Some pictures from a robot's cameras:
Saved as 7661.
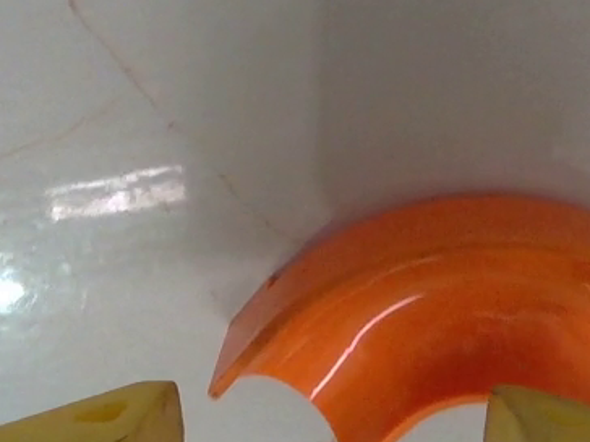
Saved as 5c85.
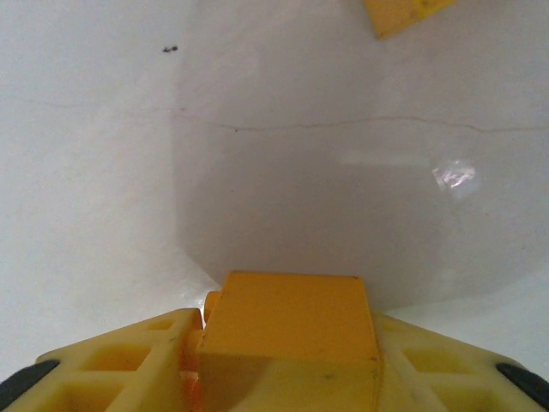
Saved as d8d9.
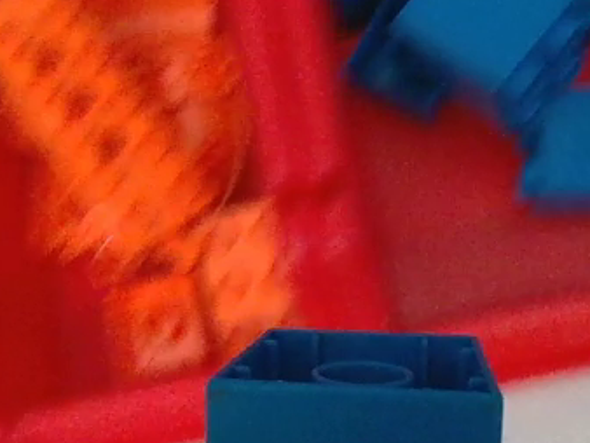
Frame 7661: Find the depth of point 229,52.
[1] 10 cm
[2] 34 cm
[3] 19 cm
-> 1
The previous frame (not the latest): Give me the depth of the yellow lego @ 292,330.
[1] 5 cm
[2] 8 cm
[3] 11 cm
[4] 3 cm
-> 2
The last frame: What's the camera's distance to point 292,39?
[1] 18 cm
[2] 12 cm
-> 1
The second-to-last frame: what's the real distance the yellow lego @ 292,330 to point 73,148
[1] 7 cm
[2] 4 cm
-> 1
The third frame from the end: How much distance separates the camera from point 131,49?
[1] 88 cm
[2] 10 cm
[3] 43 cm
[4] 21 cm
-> 2
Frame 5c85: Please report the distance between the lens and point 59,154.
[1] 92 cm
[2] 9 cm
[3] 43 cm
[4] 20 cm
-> 2
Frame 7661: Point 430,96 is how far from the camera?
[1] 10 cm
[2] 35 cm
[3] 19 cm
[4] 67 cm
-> 1
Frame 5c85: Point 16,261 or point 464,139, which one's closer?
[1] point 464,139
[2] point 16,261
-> 1
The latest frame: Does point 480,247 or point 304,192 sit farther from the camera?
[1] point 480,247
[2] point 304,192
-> 1
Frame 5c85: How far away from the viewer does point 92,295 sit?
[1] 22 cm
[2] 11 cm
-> 2
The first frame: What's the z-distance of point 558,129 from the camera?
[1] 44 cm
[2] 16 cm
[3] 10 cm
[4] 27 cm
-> 3
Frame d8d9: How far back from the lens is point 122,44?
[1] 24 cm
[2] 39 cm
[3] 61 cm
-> 1
